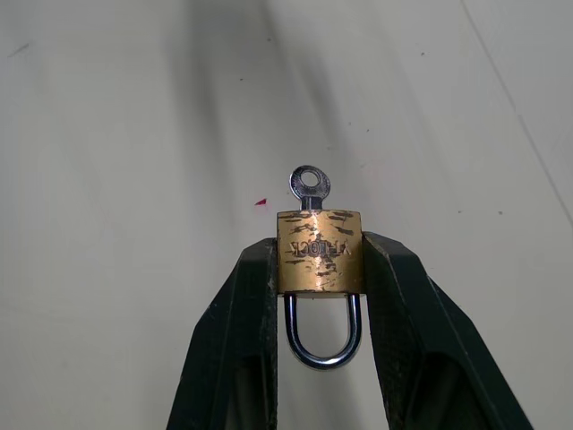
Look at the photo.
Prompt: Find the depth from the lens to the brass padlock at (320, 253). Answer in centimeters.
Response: The camera is 9.3 centimeters from the brass padlock at (320, 253).

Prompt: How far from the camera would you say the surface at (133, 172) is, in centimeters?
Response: Somewhere near 18.0 centimeters.

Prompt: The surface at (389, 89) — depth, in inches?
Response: Roughly 10.1 inches from the viewpoint.

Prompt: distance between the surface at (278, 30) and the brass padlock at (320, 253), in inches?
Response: It's about 8.4 inches.

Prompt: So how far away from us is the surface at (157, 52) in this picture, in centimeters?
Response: I'd say 21.4 centimeters.

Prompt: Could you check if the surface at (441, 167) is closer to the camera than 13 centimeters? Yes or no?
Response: No.

